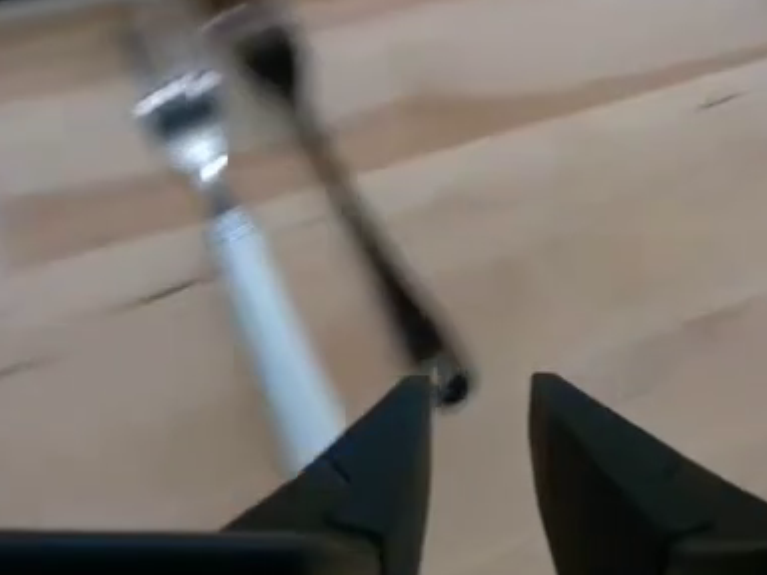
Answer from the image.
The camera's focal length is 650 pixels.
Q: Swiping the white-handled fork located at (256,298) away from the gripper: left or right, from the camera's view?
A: left
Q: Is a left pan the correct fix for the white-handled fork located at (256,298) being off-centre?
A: yes
